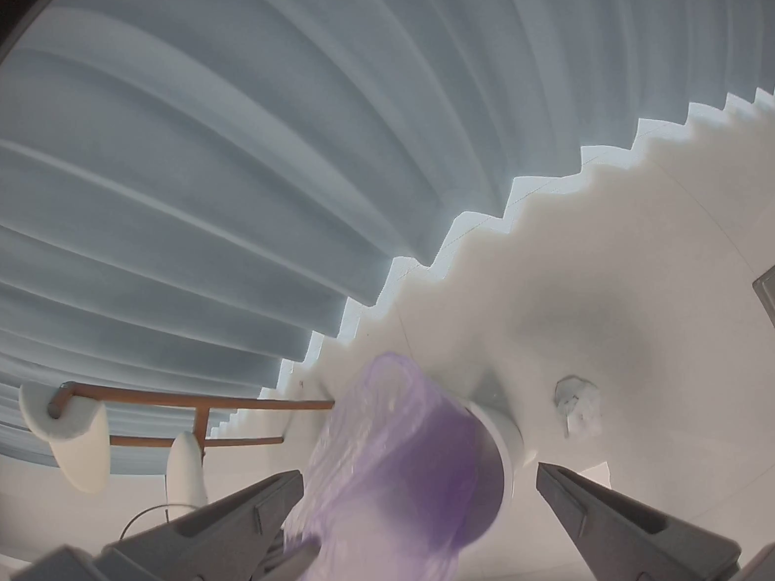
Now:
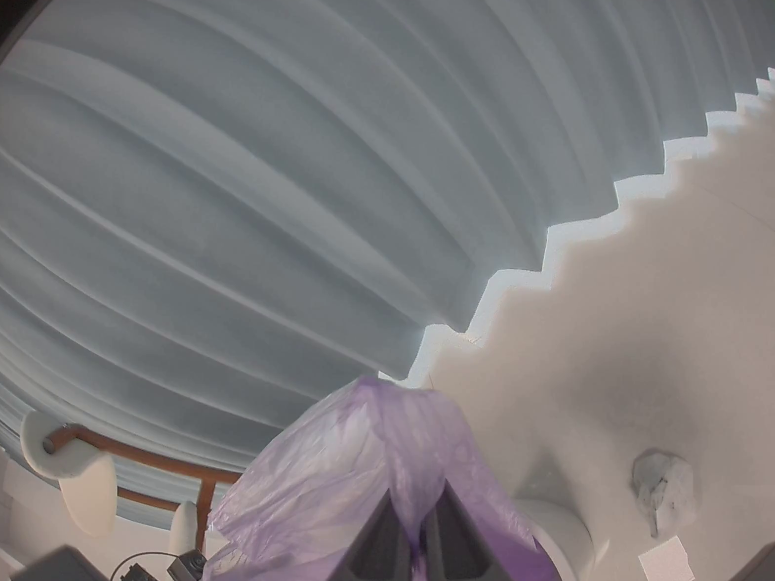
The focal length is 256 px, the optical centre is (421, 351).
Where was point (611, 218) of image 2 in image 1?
[573, 179]
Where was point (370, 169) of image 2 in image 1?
[358, 115]
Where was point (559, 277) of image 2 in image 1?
[517, 224]
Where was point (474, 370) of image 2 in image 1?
[435, 299]
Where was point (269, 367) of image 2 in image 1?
[249, 297]
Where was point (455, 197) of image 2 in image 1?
[433, 145]
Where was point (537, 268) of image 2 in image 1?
[499, 214]
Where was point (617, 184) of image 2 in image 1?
[584, 148]
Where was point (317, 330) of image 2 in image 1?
[296, 261]
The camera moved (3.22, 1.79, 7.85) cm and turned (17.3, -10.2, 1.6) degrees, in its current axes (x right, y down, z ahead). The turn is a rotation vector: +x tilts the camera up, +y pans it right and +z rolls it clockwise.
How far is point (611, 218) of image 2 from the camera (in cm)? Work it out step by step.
Match in image 1: (573, 179)
Lens distortion: too large to triangulate
Estimated depth: about 43.3 cm
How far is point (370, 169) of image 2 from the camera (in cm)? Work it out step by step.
Match in image 1: (358, 115)
Lens distortion: too large to triangulate
Estimated depth: about 32.3 cm
